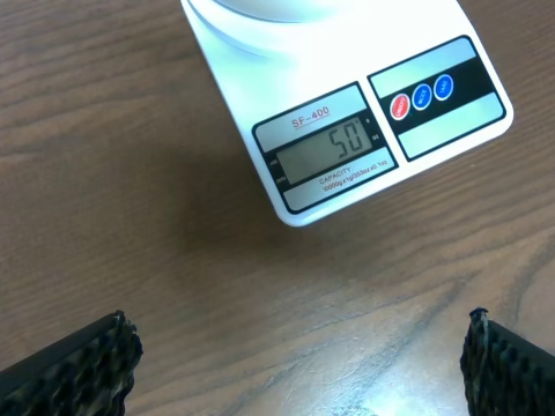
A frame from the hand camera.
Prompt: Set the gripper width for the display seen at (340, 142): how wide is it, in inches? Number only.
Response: 0.8

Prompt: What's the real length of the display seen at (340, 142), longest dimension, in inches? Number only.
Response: 2.0

